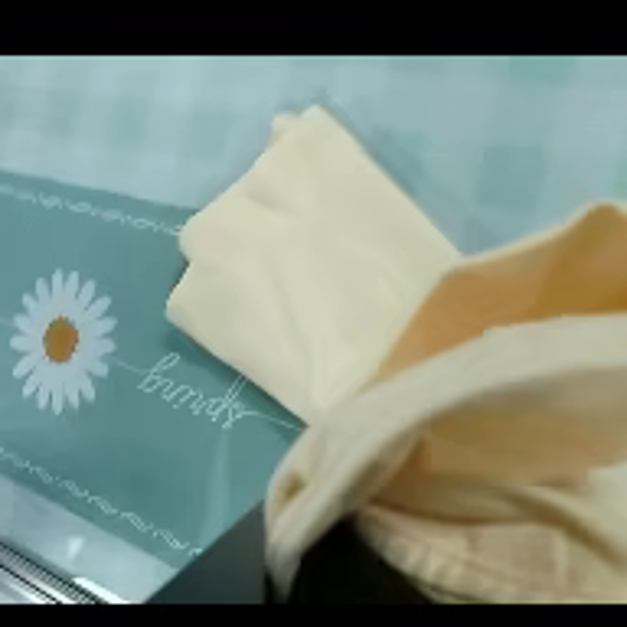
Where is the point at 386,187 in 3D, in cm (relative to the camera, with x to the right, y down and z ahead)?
(4.8, -8.3, 50.5)

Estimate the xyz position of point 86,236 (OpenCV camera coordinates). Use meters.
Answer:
(-0.189, -0.064, 0.621)

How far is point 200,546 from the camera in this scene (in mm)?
528

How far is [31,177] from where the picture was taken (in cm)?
66.0

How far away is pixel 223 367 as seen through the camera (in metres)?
0.542

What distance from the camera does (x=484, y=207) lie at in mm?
473

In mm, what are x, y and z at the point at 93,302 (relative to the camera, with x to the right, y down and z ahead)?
(-181, -10, 610)

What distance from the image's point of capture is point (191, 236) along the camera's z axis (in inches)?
22.19

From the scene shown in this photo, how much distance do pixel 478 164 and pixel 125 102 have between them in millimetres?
302

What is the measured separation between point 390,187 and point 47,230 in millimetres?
313

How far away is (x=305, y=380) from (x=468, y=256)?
132mm

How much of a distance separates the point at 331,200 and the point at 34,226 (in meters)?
0.287

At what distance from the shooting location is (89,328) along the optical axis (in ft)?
1.992

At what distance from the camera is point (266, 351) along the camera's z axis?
0.517 metres

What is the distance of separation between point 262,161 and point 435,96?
12.8 centimetres

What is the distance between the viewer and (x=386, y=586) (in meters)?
0.136

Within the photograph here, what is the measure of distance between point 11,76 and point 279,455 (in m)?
0.435

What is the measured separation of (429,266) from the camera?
0.485 meters
